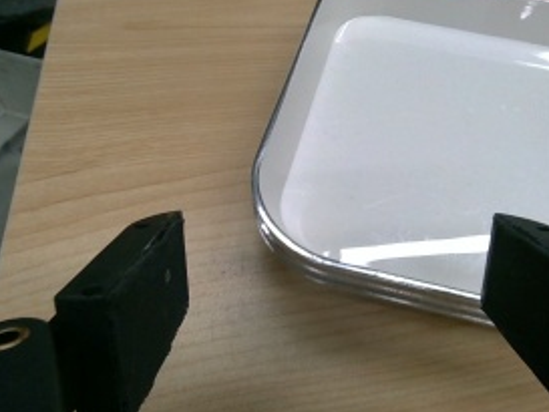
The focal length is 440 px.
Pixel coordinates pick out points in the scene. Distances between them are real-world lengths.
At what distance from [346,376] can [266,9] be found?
0.191 m

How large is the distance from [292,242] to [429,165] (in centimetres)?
7.8

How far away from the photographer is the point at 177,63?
0.211 m

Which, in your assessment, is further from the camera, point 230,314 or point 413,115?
point 413,115

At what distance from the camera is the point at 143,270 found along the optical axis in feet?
0.254

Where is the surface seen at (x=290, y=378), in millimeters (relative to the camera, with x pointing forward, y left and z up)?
(131, -5, -53)

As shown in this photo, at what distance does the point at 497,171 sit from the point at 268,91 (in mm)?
104

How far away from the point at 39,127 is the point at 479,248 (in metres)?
0.182

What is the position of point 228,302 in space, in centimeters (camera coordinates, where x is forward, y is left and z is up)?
(14.5, 1.5, -3.2)

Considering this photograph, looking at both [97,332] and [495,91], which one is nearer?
[97,332]

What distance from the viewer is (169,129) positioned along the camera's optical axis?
18.8 centimetres

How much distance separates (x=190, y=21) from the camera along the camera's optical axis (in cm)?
23.0

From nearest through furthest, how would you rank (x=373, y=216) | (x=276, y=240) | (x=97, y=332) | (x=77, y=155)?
1. (x=97, y=332)
2. (x=276, y=240)
3. (x=373, y=216)
4. (x=77, y=155)

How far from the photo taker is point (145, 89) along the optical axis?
7.92 inches

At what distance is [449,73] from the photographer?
0.655 feet

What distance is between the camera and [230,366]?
0.134m

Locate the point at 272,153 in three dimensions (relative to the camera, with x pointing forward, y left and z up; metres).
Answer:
(0.149, 0.001, 0.018)

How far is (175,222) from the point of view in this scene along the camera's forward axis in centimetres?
9.3

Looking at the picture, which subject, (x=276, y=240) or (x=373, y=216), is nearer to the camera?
(x=276, y=240)

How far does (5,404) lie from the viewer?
5.3 cm

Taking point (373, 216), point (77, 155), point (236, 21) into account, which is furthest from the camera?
point (236, 21)

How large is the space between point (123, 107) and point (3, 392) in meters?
0.159

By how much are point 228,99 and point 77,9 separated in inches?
4.21
